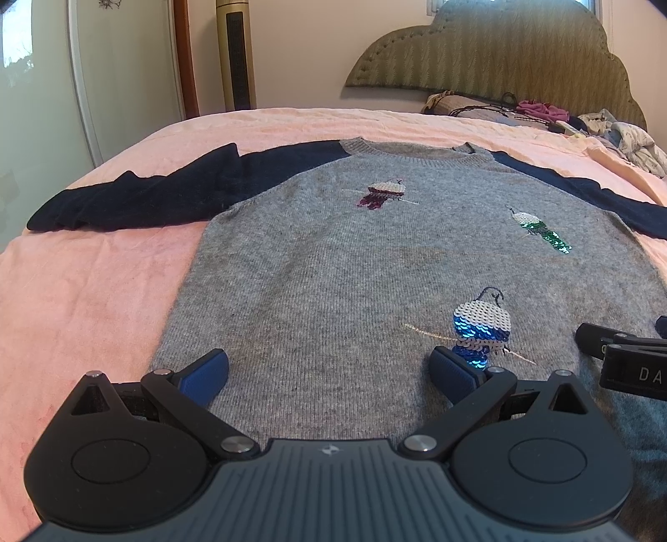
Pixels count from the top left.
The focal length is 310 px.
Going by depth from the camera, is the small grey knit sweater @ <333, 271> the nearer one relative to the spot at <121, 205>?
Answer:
yes
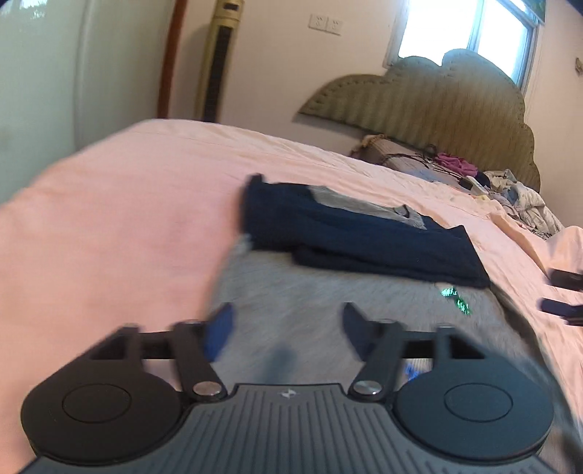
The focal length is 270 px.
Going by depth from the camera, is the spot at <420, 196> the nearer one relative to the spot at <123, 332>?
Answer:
no
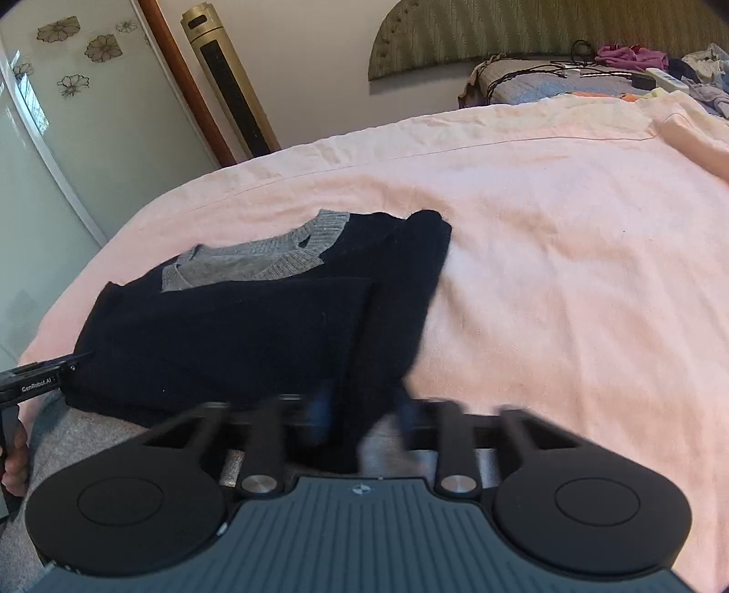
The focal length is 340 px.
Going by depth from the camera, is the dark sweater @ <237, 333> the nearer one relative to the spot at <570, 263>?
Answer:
no
